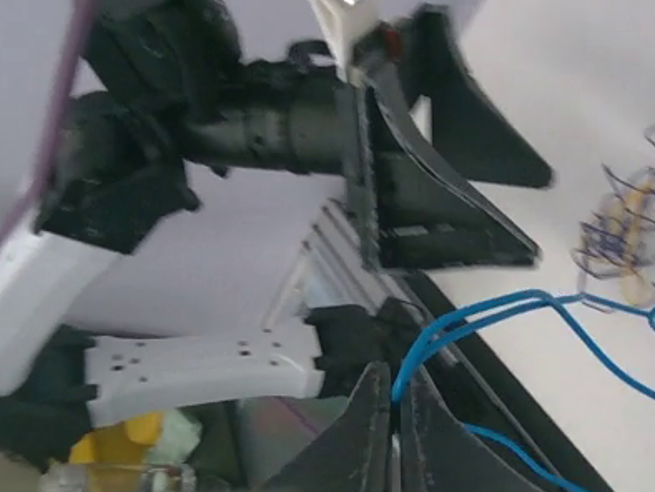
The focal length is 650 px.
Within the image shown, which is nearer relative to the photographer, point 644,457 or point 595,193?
point 644,457

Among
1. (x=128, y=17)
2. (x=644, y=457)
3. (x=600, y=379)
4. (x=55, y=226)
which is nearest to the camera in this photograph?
(x=128, y=17)

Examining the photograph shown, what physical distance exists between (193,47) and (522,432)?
0.438 metres

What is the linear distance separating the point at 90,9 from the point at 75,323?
0.653 metres

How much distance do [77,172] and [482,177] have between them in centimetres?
22.8

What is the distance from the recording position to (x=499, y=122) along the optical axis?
0.375 metres

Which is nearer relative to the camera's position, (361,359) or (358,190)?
(358,190)

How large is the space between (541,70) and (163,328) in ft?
2.003

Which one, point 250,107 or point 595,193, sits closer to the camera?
point 250,107

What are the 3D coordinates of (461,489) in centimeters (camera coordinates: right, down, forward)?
(1.6, 2.9, 7.3)

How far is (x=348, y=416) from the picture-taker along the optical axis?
10.6cm

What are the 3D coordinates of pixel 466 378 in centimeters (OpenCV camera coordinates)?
(13.9, 13.3, 63.5)

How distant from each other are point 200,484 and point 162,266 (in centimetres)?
34.0

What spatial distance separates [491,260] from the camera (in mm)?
314

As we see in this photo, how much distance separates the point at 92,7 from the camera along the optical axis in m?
0.301

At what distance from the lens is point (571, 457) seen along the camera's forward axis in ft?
1.726

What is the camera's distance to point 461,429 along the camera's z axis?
0.319 feet

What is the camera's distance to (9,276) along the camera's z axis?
39.8 cm

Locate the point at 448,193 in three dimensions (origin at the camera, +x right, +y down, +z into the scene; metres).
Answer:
(0.057, -0.025, 0.305)

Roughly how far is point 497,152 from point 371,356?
27.3cm

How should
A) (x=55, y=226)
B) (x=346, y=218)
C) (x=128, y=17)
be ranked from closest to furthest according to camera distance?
(x=128, y=17) < (x=55, y=226) < (x=346, y=218)

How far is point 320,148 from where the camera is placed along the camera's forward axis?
0.334m

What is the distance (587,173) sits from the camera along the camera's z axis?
579 millimetres
